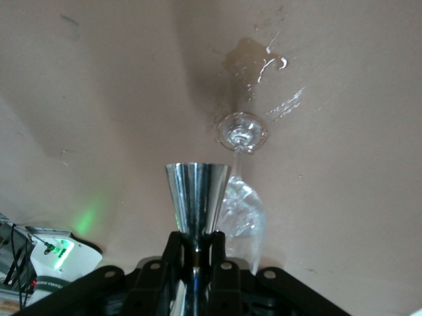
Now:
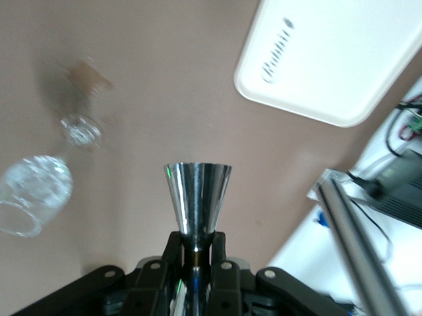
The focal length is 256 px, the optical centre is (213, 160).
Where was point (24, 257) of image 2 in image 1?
hidden
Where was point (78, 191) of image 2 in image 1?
hidden
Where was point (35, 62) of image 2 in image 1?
[185, 58]
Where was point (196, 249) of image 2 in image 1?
moved
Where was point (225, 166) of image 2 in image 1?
moved
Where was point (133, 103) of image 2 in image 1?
[316, 80]
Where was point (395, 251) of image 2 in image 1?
out of view
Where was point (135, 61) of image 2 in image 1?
[328, 13]
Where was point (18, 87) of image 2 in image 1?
[168, 95]
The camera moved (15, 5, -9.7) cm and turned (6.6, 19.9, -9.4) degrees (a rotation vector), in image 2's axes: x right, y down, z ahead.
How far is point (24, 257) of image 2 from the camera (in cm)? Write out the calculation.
Match in image 1: hidden, so can't triangulate
Depth ≈ 70.6 cm
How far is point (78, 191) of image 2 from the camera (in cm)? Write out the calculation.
Match in image 1: hidden, so can't triangulate
Depth ≈ 54.0 cm
